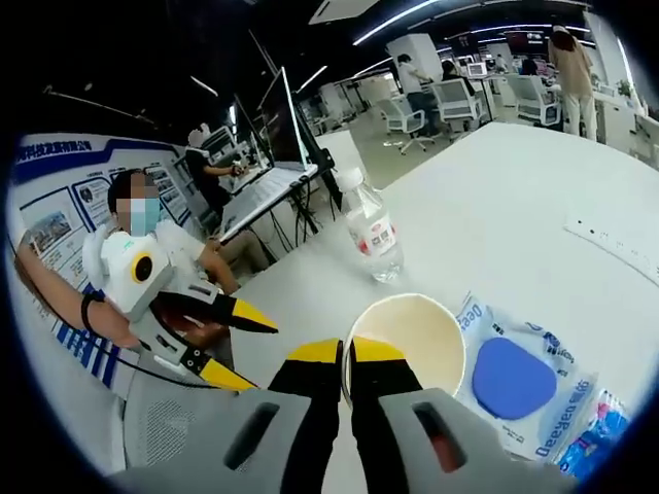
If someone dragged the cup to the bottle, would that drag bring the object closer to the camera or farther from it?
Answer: Farther
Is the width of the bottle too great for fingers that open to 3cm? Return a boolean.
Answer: True
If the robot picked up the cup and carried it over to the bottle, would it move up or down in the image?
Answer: Up
